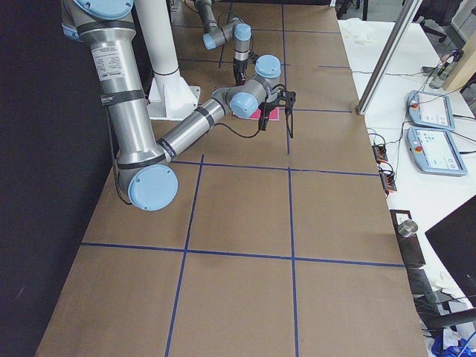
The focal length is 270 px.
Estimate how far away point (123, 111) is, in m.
0.606
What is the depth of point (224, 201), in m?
1.142
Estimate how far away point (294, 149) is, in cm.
130.4
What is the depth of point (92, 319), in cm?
89.5
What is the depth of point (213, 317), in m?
0.896
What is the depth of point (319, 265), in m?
0.992
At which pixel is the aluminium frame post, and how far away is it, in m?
(407, 13), 1.024 m
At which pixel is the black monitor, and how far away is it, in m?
(453, 240), 0.890 m
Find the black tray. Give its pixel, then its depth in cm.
(410, 251), 106.1 cm
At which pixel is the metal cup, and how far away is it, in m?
(408, 227), 1.096 m
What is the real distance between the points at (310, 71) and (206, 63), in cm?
63.9
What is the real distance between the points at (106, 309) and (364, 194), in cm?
106.8
